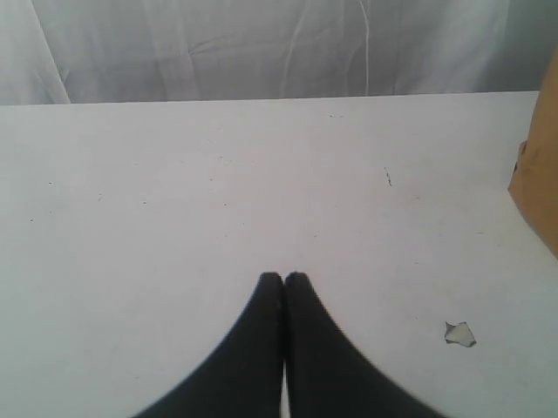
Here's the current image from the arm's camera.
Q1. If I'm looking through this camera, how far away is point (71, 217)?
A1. ~46.5 cm

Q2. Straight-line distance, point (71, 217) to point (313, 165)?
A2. ~28.2 cm

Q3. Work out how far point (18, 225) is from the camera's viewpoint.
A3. ~45.6 cm

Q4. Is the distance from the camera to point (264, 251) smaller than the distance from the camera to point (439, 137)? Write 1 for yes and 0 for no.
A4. 1

